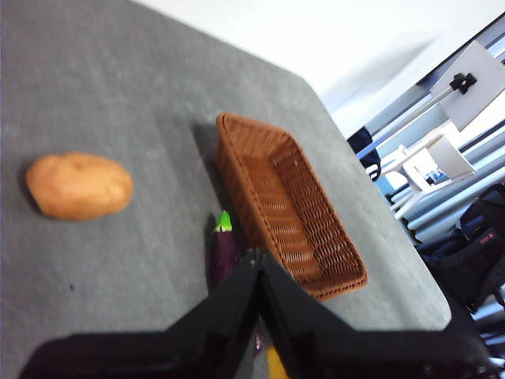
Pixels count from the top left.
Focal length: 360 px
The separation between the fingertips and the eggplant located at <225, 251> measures 28.6 centimeters.
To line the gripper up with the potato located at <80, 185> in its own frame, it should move 15.1 centimeters left and 3.2 centimeters down.
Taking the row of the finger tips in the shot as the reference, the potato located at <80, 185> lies above it.
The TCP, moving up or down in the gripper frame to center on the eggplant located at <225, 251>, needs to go 13.9 centimeters down.
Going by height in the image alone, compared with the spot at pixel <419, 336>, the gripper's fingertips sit higher.
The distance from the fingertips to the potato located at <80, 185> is 23.1 centimeters.
